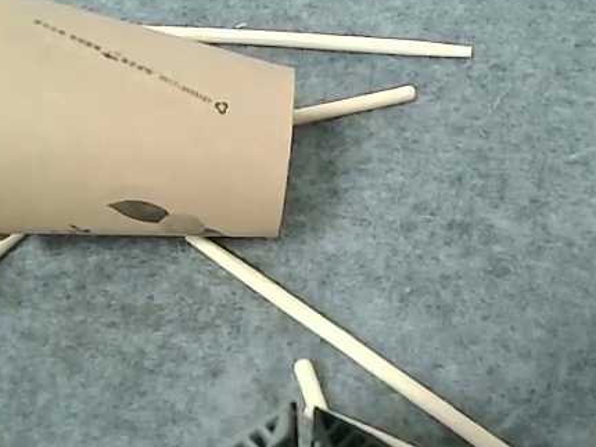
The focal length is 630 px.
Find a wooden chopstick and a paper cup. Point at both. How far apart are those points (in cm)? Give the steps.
Wooden chopstick: at (386, 372), depth ≈ 15.7 cm
Paper cup: at (117, 136), depth ≈ 13.7 cm
Gap in the image plane ≈ 8.0 cm
Depth gap = 15.7 − 13.7 = 2.0 cm
Distance = √(gap in the image plane² + depth gap²) = √(8.0² + 2.0²) = 8.2 cm
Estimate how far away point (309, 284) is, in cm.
16.8
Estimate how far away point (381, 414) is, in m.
0.160
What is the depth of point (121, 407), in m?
0.156
